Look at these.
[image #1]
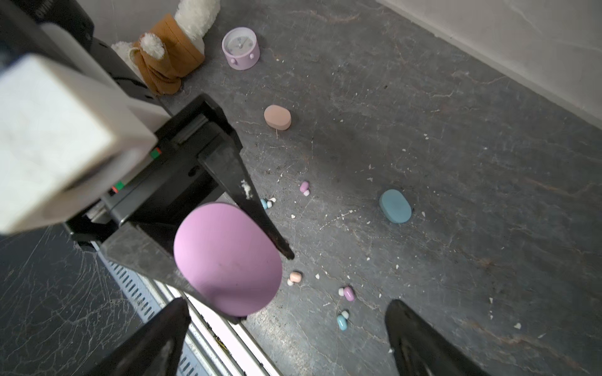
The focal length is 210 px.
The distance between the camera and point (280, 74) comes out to 19.6 inches.
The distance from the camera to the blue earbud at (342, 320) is 14.0 inches.
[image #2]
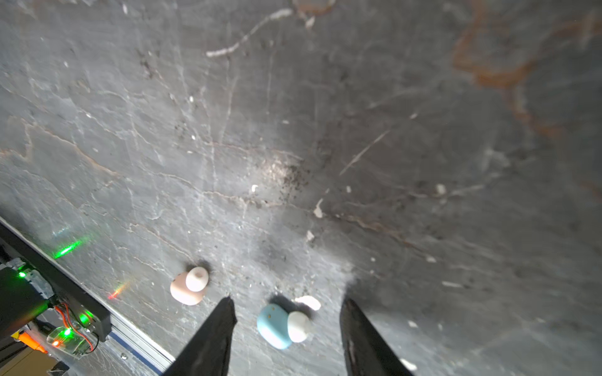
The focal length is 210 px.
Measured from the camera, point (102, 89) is 3.9 inches away.
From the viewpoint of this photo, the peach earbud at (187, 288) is 4.9 inches away.
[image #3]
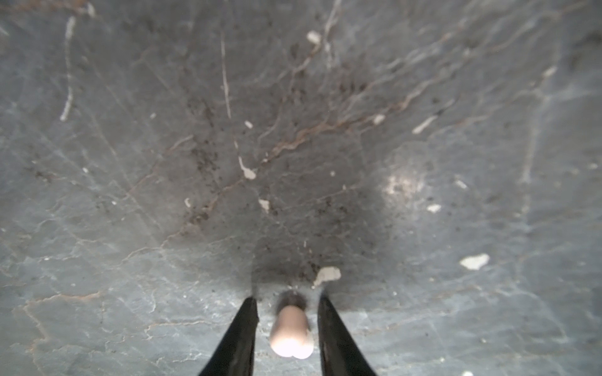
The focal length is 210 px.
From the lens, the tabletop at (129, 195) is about 3.3 inches away.
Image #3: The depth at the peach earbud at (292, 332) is 3.6 inches.
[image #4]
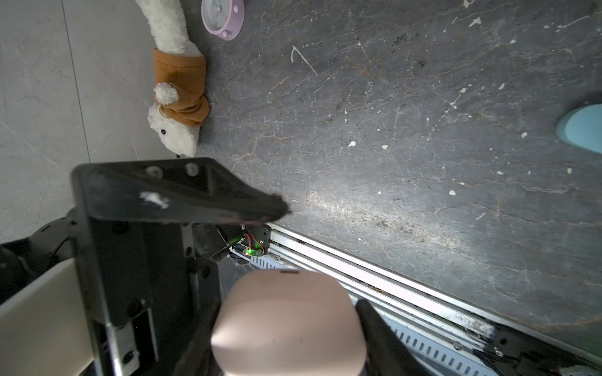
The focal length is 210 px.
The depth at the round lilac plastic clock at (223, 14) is 16.2 inches.
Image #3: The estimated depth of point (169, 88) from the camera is 2.5 inches.
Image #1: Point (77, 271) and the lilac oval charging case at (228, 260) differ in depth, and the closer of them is the lilac oval charging case at (228, 260).
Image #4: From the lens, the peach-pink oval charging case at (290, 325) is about 3.1 inches away.
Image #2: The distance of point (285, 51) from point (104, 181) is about 5.3 inches.
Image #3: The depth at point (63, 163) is 3.2 inches.
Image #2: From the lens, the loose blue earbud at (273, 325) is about 4.2 inches away.
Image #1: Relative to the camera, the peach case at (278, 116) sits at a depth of 17.5 inches.
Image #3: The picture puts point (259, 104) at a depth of 2.4 inches.
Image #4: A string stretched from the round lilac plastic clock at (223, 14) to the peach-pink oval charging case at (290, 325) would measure 20.1 inches.
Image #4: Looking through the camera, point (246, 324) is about 3.1 inches away.
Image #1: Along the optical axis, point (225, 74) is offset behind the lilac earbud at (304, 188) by 3.9 inches.
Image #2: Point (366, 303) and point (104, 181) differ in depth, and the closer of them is point (366, 303).
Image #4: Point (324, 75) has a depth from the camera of 14.2 inches.
